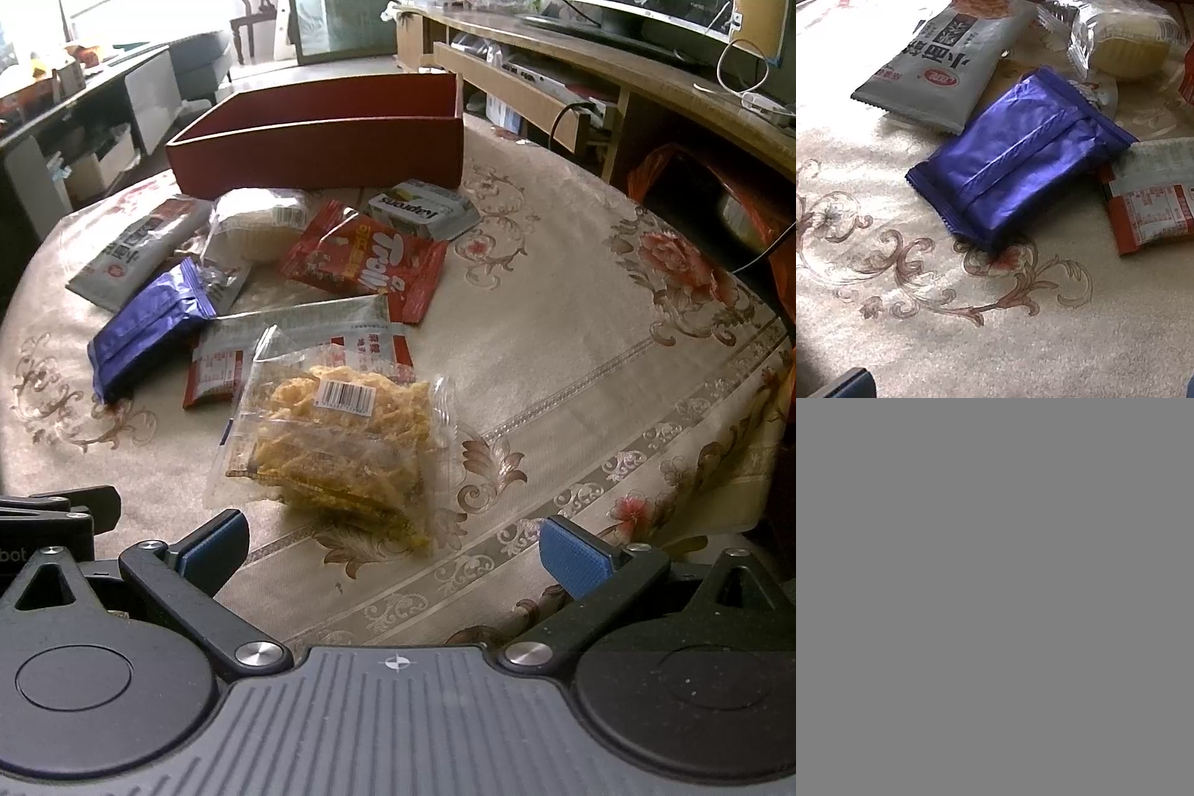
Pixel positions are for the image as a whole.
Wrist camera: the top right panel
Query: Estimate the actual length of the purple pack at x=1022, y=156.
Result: ~103mm
